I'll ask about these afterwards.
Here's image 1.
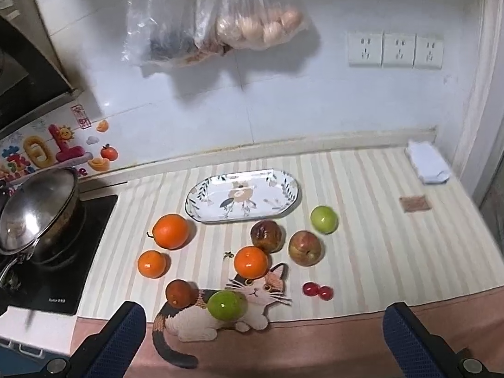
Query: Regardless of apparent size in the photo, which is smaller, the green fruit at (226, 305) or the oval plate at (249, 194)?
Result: The green fruit.
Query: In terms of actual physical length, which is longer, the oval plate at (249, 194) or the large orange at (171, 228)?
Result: The oval plate.
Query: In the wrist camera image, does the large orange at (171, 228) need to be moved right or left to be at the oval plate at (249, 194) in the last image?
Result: Right.
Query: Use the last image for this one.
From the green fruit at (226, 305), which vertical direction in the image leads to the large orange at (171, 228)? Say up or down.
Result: Up.
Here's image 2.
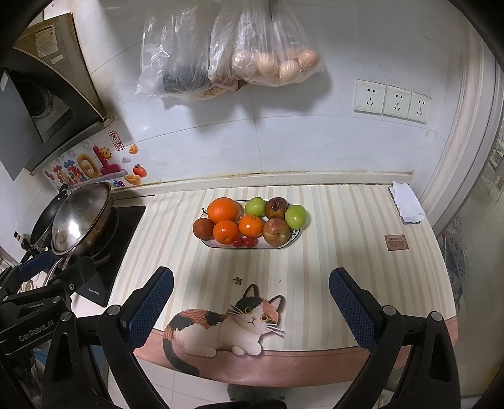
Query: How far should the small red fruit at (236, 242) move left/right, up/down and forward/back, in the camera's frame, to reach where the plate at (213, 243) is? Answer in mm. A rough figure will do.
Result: 65 millimeters to the left; 10 millimeters down; 35 millimeters forward.
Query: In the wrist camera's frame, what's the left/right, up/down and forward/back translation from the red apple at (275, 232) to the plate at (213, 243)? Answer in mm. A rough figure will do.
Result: 154 millimeters to the left; 35 millimeters down; 59 millimeters forward.
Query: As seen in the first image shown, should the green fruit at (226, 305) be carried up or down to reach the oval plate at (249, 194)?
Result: Up.
